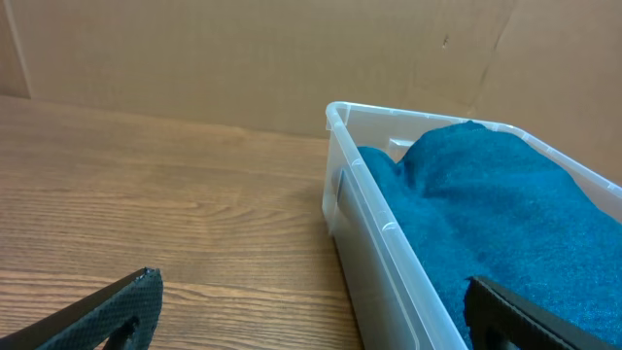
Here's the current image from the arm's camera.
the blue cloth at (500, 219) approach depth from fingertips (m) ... 0.136
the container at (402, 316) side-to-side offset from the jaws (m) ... right: 0.049
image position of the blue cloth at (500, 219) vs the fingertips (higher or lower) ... higher
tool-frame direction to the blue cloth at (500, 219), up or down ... down
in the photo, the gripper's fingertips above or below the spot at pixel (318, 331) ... above
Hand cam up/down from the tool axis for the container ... down
